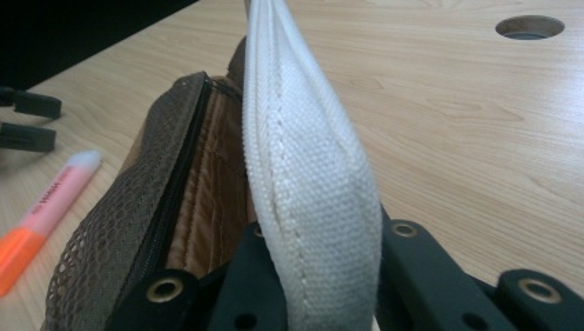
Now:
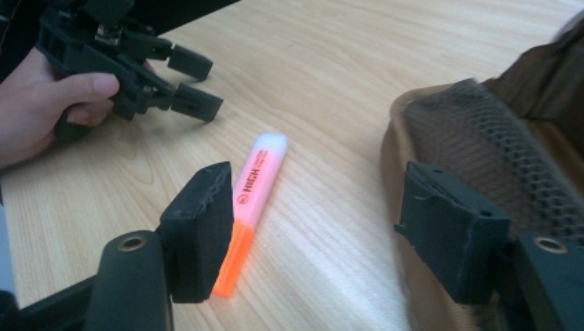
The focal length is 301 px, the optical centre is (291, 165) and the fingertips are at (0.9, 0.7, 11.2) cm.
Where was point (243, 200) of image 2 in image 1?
[36, 210]
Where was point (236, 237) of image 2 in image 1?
[16, 243]
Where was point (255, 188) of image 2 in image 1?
[51, 198]
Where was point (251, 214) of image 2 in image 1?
[40, 221]
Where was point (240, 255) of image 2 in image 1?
[22, 258]
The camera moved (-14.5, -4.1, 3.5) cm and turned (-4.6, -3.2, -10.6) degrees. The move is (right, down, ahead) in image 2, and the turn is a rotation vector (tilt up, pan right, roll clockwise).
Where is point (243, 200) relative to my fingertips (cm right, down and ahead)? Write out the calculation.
Match in image 1: (36, 210)
Lens distortion: small
Corrected for the turn = (36, 210) rotated by (4.6, 3.2, 10.6) degrees = (63, 140)
Parallax in x = 63 − 243 = -180 px
Pixels from centre = 63 − 291 = -228 px
Depth = (focal length × move right − pixels from centre × move ahead) ÷ parallax = (301 × (-14.5) − (-228) × 3.5) ÷ (-180) = (-4364.5 − (-798)) ÷ (-180) = -3566.5 ÷ (-180) = 19.8 cm
Right of the camera = (x − centre x) × depth ÷ focal length = (243 − 291) × 19.8 ÷ 301 = -3.2 cm
Down from the camera = (y − centre y) × depth ÷ focal length = (200 − 165) × 19.8 ÷ 301 = 2.3 cm
Offset = (right, down, depth) − fingertips = (-3.2, 2.3, 19.8) − (0.9, 0.7, 11.2) = (-4.1, 1.6, 8.6) cm
Between the fingers? no
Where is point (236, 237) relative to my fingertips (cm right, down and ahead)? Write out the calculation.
Match in image 1: (16, 243)
Lens distortion: small
Corrected for the turn = (16, 243) rotated by (4.6, 3.2, 10.6) degrees = (41, 168)
Parallax in x = 41 − 236 = -195 px
Pixels from centre = 41 − 291 = -250 px
Depth = (focal length × move right − pixels from centre × move ahead) ÷ parallax = (301 × (-14.5) − (-250) × 3.5) ÷ (-195) = (-4364.5 − (-875)) ÷ (-195) = -3489.5 ÷ (-195) = 17.9 cm
Right of the camera = (x − centre x) × depth ÷ focal length = (236 − 291) × 17.9 ÷ 301 = -3.3 cm
Down from the camera = (y − centre y) × depth ÷ focal length = (237 − 165) × 17.9 ÷ 301 = 4.3 cm
Offset = (right, down, depth) − fingertips = (-3.3, 4.3, 17.9) − (0.9, 0.7, 11.2) = (-4.2, 3.6, 6.7) cm
Between the fingers? no
